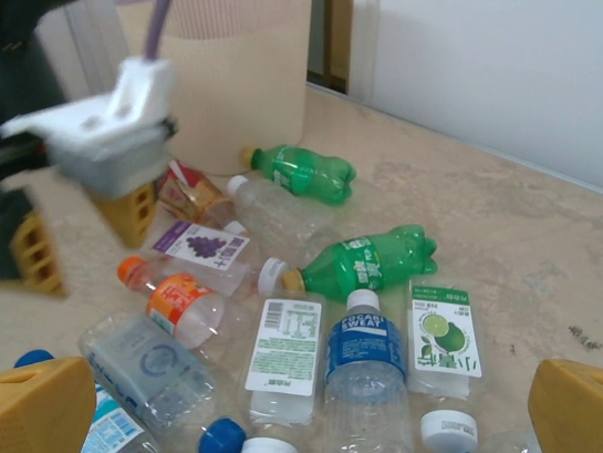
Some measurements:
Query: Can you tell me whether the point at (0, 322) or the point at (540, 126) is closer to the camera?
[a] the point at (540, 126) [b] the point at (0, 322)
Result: [b] the point at (0, 322)
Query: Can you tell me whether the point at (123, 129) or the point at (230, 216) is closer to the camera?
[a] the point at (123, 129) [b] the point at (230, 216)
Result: [a] the point at (123, 129)
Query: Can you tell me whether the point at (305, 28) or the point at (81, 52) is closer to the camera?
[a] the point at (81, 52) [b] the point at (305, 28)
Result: [b] the point at (305, 28)
